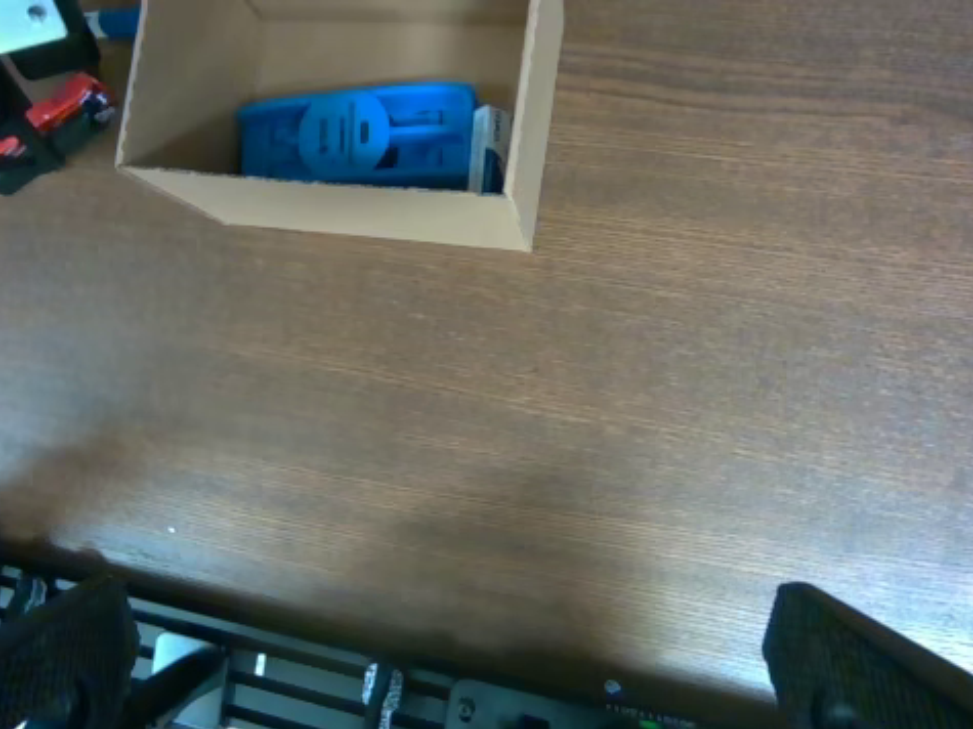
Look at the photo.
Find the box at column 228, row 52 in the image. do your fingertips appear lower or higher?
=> The fingertips are lower in the image.
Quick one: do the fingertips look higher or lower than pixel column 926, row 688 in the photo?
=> In the photo, the fingertips appear higher than pixel column 926, row 688.
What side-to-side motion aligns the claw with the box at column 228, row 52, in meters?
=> Compared with the fingertips, the box at column 228, row 52 sits off to the side by 0.136 meters left.
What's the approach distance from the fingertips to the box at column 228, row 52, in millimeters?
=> The axial distance from the jaws to the box at column 228, row 52 is 361 millimeters.
